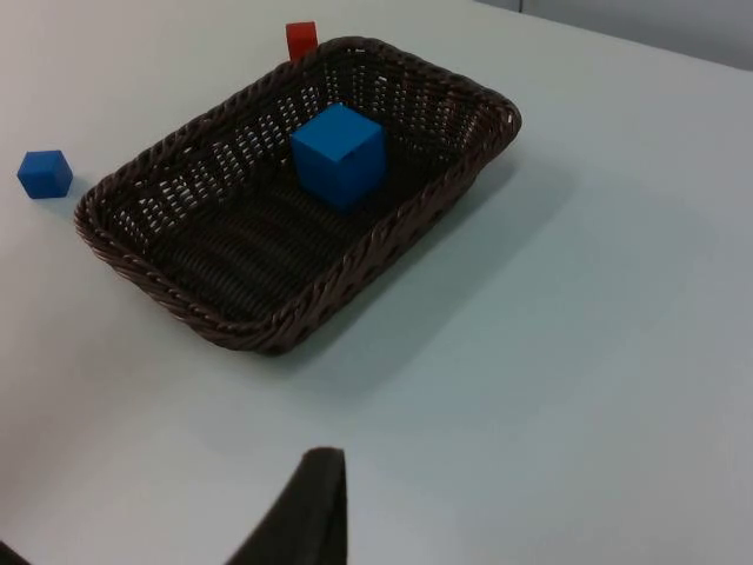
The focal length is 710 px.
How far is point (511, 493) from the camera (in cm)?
40.3
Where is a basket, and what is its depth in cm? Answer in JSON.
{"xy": [388, 230], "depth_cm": 45.9}
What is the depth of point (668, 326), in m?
0.474
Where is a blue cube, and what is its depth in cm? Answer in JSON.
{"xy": [339, 154], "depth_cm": 50.5}
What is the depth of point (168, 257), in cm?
52.1
